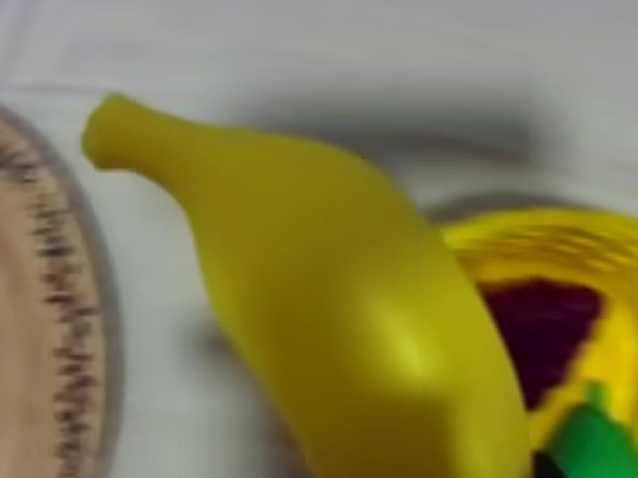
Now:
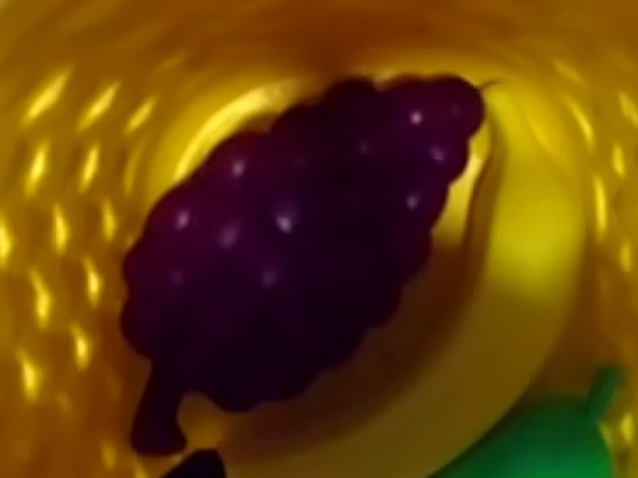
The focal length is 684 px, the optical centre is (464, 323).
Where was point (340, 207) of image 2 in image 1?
[536, 355]
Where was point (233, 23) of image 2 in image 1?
[509, 247]
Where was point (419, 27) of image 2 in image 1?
[587, 268]
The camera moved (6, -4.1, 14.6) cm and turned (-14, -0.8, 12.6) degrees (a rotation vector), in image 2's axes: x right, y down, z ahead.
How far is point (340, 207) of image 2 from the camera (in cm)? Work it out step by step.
In image 1: (536, 355)
Lens distortion: small
Corrected for the turn = (536, 355) rotated by (14, 0.8, -12.6) degrees = (534, 169)
Disparity in x = 534 - 340 = 194 px
Pixels from centre = 534 - 464 = 70 px
Depth = (focal length × move right - pixels from centre × move ahead) / disparity = (684 × 6 - 70 × 14.6) / 194 = (4104 - 1022) / 194 = 3082 / 194 = 15.9 cm
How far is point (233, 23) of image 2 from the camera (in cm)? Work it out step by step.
In image 1: (509, 247)
Lens distortion: too large to triangulate
Depth ≈ 13.7 cm
